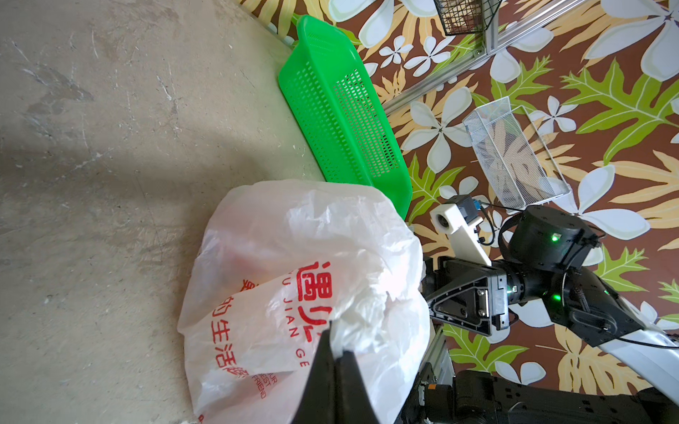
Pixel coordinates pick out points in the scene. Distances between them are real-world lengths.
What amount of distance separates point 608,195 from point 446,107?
1.532 feet

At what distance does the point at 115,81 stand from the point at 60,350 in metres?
0.211

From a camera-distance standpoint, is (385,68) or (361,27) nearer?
(361,27)

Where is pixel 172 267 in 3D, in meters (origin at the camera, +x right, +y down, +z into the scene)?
(-0.152, 0.048, 0.218)

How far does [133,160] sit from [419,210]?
786mm

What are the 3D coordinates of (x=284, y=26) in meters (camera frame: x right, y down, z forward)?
(-0.119, -0.372, 0.507)

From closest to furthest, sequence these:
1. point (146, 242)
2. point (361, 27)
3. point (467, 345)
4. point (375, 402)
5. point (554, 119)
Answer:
1. point (375, 402)
2. point (146, 242)
3. point (361, 27)
4. point (554, 119)
5. point (467, 345)

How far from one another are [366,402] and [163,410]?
0.700ft

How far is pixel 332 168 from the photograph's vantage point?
439 mm

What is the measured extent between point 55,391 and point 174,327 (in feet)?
0.225

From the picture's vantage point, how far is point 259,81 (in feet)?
1.279

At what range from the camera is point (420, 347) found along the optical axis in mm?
124

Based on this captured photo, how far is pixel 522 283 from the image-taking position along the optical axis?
30.3 cm

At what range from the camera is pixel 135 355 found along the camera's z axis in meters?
0.182

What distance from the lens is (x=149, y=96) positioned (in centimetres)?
24.0

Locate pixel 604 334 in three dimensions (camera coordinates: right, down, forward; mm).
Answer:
(293, 127, 270)

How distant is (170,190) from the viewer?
9.18 inches

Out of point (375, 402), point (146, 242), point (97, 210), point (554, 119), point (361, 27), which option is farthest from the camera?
point (554, 119)

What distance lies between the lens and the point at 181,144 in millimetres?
255

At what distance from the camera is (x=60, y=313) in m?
0.157

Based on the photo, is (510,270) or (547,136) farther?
(547,136)

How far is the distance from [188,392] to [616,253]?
2.852ft

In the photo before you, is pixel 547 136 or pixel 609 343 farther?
pixel 547 136
